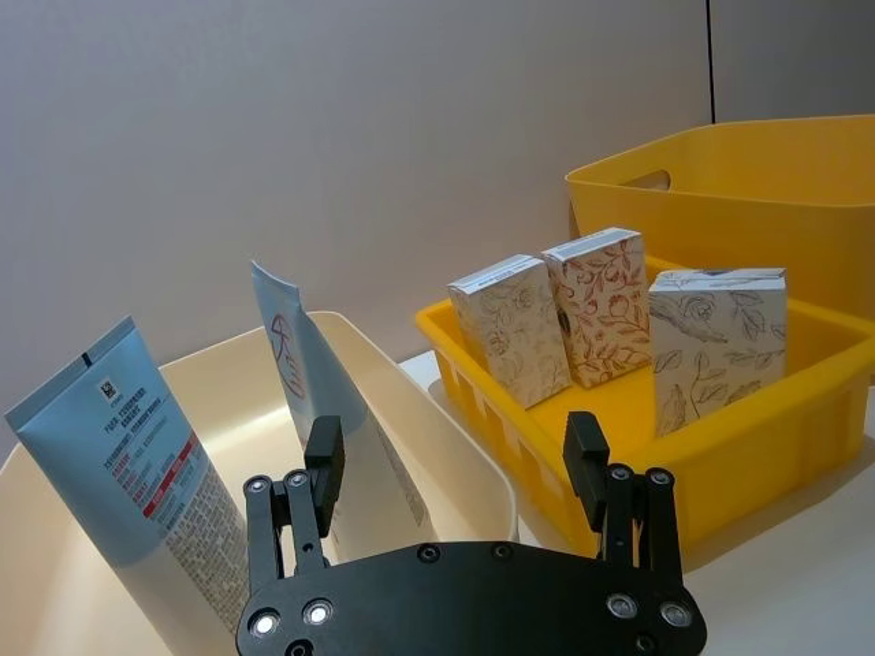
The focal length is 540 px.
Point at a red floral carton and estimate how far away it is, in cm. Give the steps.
Pixel: (600, 308)
Edges: (590, 236), (622, 374)
Apparent span = sqrt((622 - 590)**2 + (374 - 236)**2) = 142 px
Actual span ~ 10.3 cm
Distance from the camera = focal length * actual span / apparent span = 540 * 10.3 / 142 = 39.2 cm
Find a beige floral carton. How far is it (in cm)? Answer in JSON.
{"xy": [510, 330], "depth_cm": 36.3}
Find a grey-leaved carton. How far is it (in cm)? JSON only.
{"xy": [714, 343], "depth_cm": 27.4}
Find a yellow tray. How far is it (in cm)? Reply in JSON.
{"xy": [769, 435], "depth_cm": 23.6}
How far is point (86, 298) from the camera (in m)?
0.408
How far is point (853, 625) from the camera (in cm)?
21.2
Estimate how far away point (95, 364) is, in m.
0.188
